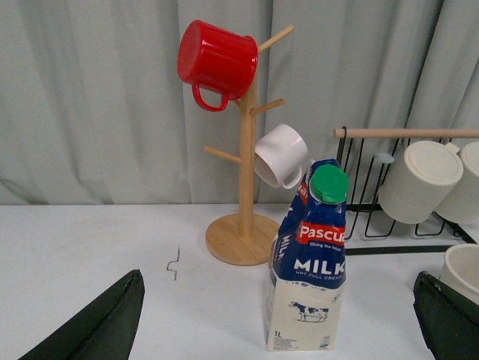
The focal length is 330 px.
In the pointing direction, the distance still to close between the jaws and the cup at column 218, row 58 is 0.296 meters.
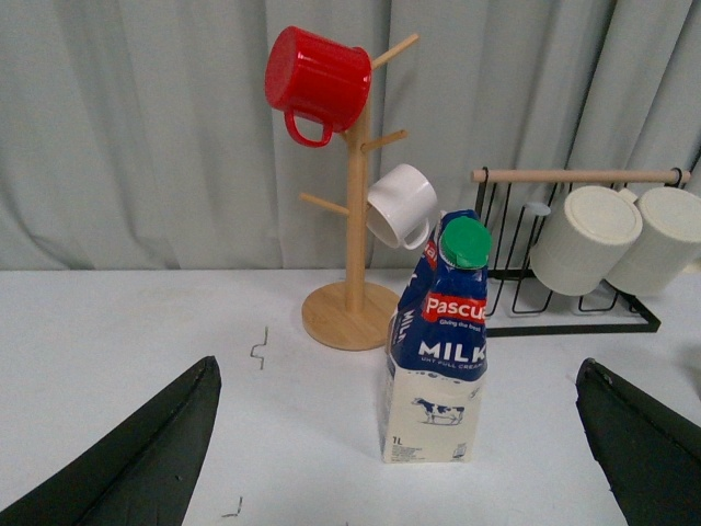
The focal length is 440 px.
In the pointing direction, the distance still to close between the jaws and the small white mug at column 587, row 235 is 0.291 meters.
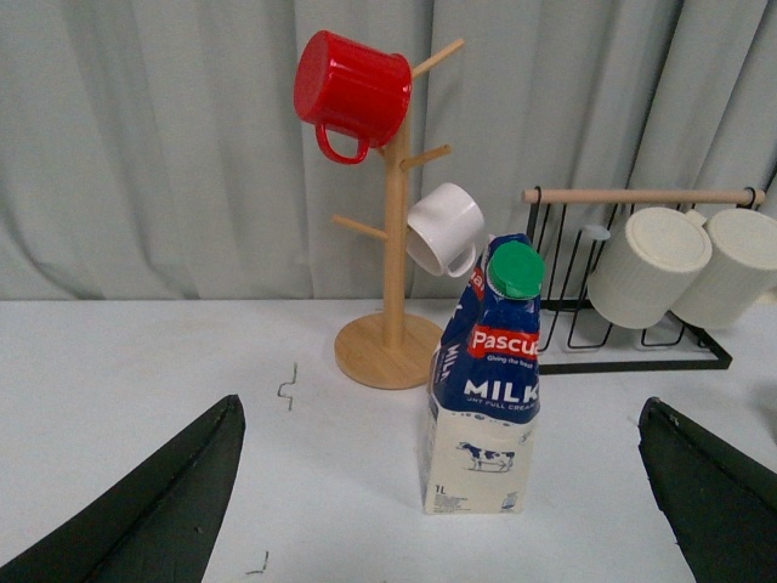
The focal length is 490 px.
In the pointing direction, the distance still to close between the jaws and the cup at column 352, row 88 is 0.295 meters.
